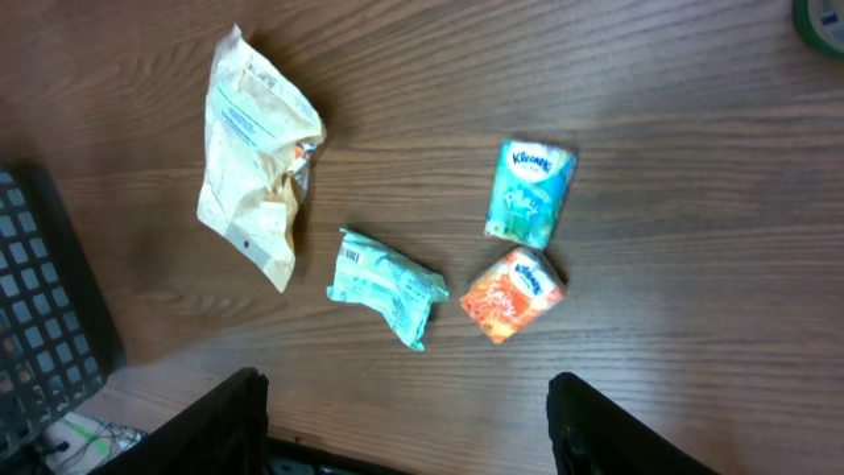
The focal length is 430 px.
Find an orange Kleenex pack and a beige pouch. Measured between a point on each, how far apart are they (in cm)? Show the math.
Orange Kleenex pack: pixel (517, 290), depth ~ 33.8 cm
Beige pouch: pixel (265, 132), depth ~ 35.0 cm
Offset across the image ~ 24.0 cm
Depth offset = 35.0 - 33.8 = 1.2 cm
Total distance = sqrt(offset across the image**2 + depth offset**2) = sqrt(24.0**2 + 1.2**2) = 24.0 cm
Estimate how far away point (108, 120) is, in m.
0.517
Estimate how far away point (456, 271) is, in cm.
38.4
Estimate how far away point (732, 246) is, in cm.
29.1
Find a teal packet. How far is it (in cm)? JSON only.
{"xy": [383, 281], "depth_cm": 39.1}
